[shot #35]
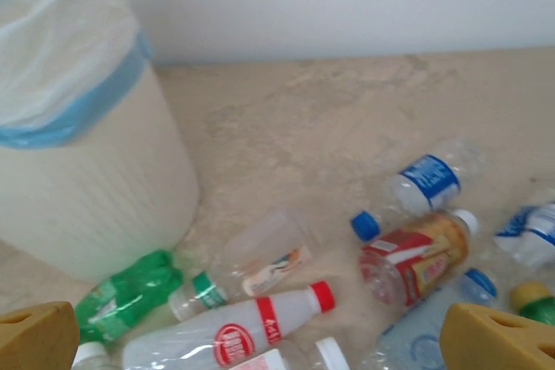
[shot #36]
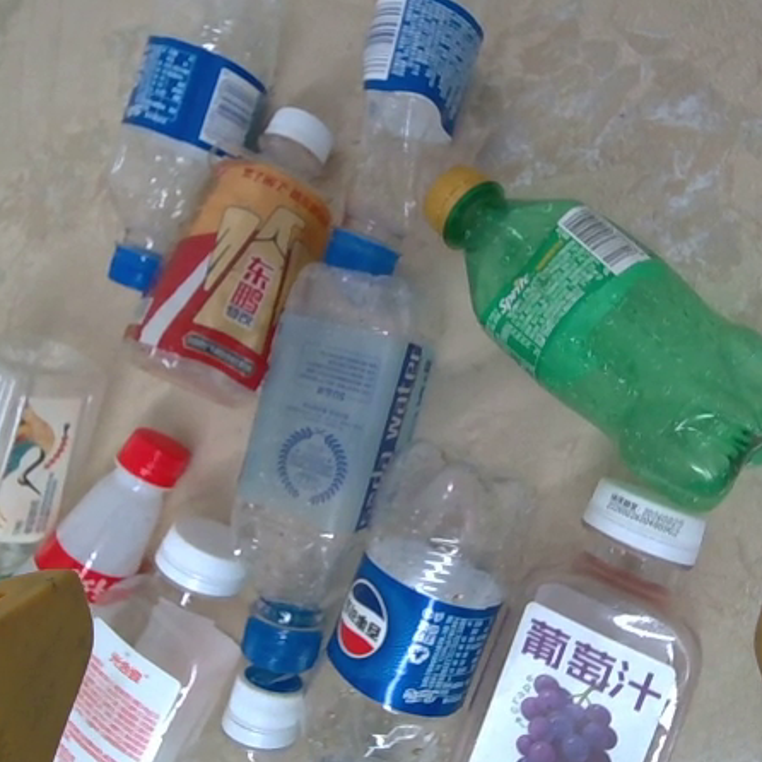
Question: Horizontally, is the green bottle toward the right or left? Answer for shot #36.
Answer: right

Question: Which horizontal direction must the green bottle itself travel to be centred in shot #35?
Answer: right

